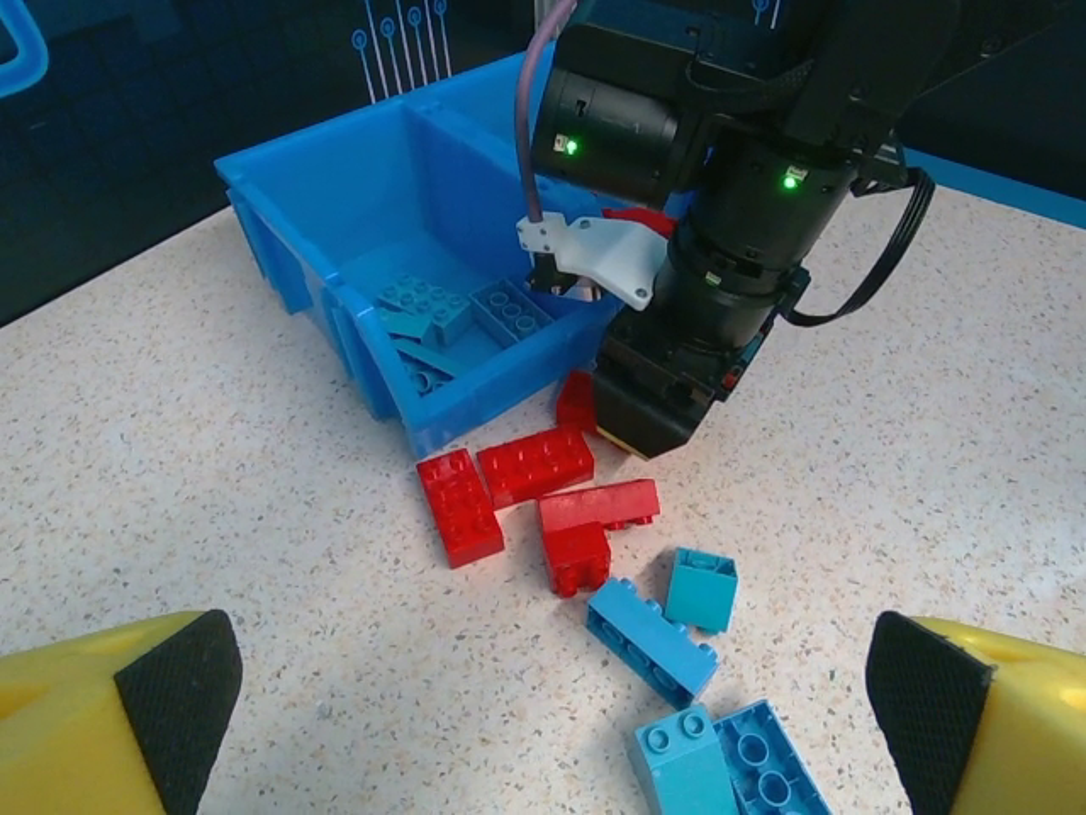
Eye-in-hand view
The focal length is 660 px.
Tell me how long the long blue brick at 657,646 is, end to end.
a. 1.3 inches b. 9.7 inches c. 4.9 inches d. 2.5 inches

d.

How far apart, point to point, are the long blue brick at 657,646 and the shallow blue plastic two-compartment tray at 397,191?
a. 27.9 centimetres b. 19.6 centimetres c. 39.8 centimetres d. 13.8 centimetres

c.

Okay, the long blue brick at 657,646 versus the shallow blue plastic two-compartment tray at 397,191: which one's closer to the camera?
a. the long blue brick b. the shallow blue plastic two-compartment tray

a.

